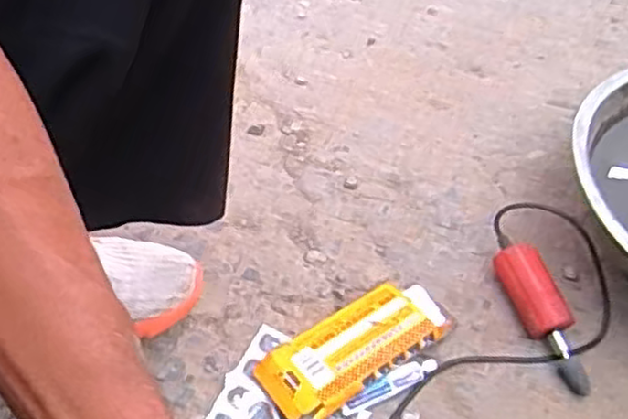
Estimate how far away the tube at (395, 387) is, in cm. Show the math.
Edges: (341, 413), (436, 359)
True span ~ 10.1 cm
Span in pixels = sqrt((436 - 341)**2 + (413 - 359)**2) = 109 px
Focal length ~ 700 px
Distance = focal length * true span / span in pixels = 700 * 10.1 / 109 = 64.9 cm
